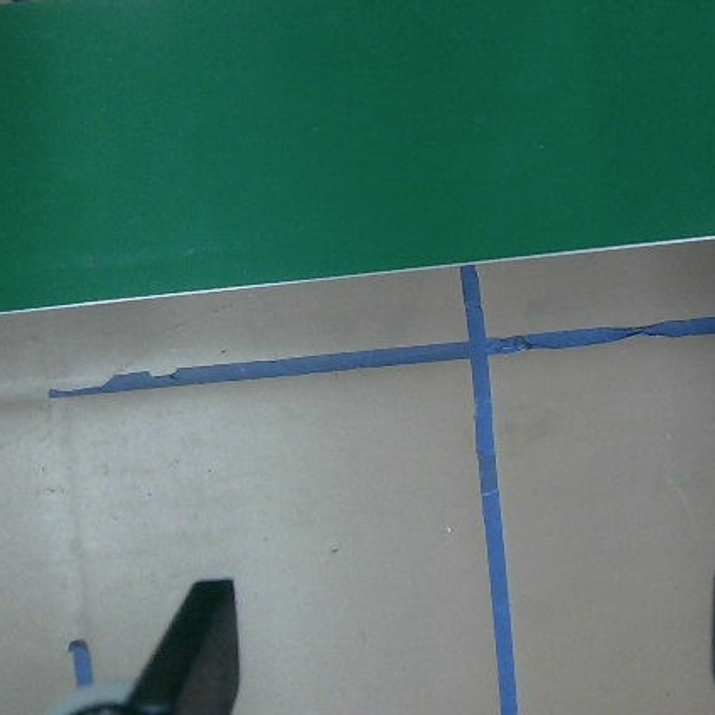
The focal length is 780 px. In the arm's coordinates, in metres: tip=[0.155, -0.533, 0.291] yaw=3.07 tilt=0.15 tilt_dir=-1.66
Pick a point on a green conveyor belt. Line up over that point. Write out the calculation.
Green conveyor belt: pixel (705, 83)
Going straight down, the gripper lands at: (433, 431)
Error right in the image ≈ 0.134 m
Error up in the image ≈ 0.174 m
Image right, in the arm's axes = (cos(yaw), sin(yaw)) = (cos(3.07), sin(3.07)) = (-0.997, 0.072)
Image up, in the arm's axes = (-sin(yaw), cos(yaw)) = (-0.072, -0.997)
Move = error right × image right + error up × image up = 0.134 × (-0.997, 0.072) + 0.174 × (-0.072, -0.997) = (-0.146, -0.164) m
Target = tip + move = (0.155, -0.533) + (-0.146, -0.164) = (0.009, -0.697) m
Length of the move = √((-0.146)² + (-0.164)²) = 0.220 m
Lined up before moving (within 0.02 m)? 0.220 ≥ 0.02, so no
